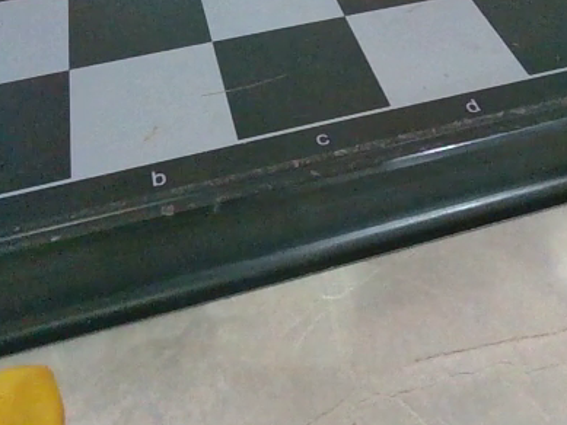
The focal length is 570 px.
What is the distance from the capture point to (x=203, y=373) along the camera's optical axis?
153mm

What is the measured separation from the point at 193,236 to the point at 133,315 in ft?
0.10

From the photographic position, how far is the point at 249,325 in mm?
159

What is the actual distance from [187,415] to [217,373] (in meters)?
0.01

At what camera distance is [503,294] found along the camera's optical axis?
15.7 centimetres

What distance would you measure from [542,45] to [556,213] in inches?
2.03

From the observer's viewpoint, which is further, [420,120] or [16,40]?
[16,40]

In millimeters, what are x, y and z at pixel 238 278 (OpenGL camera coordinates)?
(-12, -18, -160)

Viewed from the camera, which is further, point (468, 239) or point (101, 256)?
point (468, 239)

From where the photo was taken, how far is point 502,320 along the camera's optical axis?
0.15m

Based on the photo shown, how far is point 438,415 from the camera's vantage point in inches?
5.54

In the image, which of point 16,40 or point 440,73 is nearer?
point 440,73

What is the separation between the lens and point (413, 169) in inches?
5.61

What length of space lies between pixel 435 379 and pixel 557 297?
43mm

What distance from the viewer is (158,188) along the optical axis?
138mm

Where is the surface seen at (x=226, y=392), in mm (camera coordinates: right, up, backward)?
(-14, -46, -150)

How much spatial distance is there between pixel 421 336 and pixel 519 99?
0.226ft

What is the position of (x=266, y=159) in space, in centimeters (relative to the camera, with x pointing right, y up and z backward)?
(-0.4, 1.3, -14.0)

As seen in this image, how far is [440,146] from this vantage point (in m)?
0.14

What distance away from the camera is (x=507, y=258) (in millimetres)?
163

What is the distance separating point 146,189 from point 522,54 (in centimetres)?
10.9
